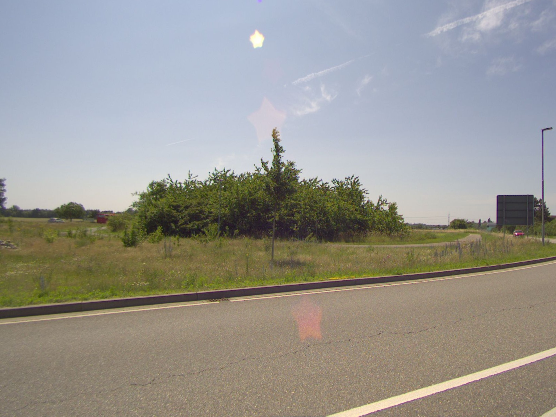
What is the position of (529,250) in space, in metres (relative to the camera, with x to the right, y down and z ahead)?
(13.43, 2.17, 17.41)

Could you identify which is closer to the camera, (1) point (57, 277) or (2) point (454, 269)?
(1) point (57, 277)

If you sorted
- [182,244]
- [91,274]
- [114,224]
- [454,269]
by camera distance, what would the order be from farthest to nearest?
[114,224] > [182,244] > [454,269] > [91,274]

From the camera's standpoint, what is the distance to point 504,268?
36.5ft

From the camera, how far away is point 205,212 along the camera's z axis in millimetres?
36940

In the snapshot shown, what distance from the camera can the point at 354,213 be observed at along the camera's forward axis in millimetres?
32474

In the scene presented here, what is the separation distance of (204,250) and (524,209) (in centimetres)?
3307

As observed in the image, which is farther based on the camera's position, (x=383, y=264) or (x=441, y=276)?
(x=383, y=264)

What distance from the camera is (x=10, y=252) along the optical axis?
1476 centimetres

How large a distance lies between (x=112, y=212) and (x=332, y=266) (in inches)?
1728

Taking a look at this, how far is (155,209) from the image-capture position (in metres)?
37.0

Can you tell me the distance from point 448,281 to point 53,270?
1081cm

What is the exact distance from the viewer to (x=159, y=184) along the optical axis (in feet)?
134

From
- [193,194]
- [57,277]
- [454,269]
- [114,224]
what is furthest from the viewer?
[114,224]

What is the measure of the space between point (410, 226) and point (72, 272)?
31.9m

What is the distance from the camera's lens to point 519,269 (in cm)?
1077

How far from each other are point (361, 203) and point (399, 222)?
14.4ft

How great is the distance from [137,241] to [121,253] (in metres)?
4.86

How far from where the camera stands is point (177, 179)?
157ft

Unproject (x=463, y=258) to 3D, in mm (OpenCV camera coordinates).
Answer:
(7168, 1870, 12766)

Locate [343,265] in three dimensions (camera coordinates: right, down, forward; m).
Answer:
(2.27, 1.90, 11.76)

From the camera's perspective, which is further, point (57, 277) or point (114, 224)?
point (114, 224)

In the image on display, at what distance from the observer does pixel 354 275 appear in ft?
28.9
